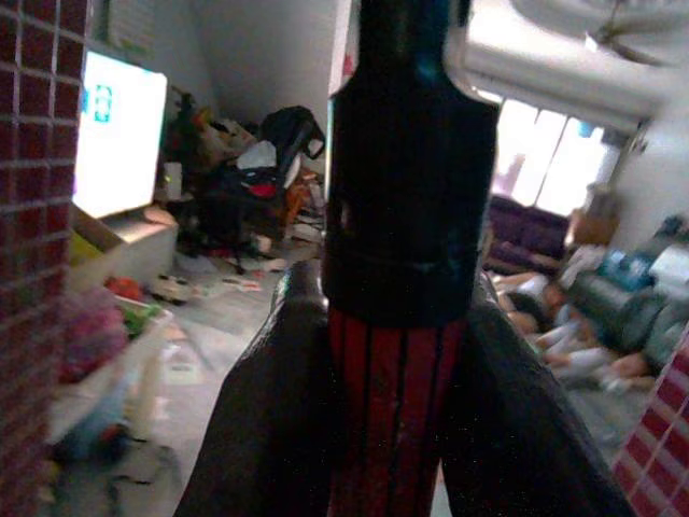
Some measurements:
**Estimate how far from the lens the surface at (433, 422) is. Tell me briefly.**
Estimated at 6.6 centimetres.

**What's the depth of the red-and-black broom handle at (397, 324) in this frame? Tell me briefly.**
About 5.8 centimetres.

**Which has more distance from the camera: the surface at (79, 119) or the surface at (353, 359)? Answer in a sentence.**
It would be the surface at (79, 119).

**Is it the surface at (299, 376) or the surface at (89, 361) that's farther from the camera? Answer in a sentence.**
It would be the surface at (89, 361).

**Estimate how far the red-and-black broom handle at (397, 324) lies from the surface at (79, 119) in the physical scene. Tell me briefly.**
Best guess: 62.1 centimetres.

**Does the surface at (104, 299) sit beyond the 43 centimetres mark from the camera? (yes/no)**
Yes

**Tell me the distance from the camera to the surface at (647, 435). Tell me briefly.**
61.2 centimetres from the camera.

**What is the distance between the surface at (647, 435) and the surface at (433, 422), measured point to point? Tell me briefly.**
Approximately 71.9 centimetres.

